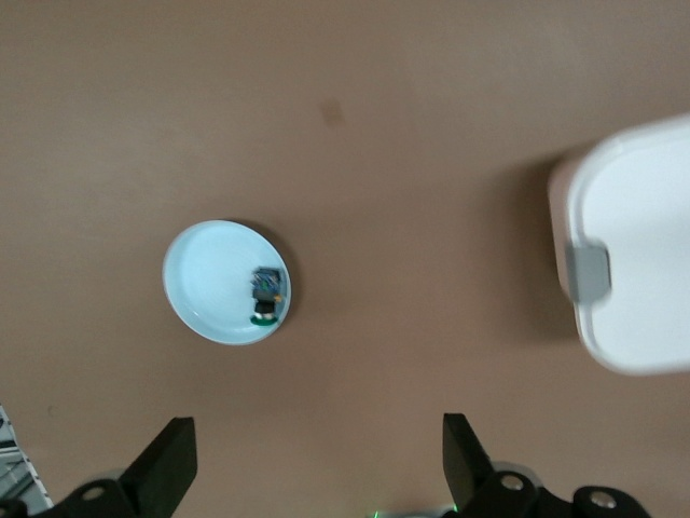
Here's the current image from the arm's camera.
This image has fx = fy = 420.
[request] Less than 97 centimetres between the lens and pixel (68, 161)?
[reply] yep
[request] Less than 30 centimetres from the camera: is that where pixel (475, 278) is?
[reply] nope
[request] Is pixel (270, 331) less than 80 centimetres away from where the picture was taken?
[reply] yep
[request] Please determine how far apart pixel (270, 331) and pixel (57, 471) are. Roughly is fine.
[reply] about 53 centimetres
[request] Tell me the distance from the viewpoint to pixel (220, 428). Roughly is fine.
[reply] about 69 centimetres
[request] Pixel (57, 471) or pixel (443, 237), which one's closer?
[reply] pixel (443, 237)
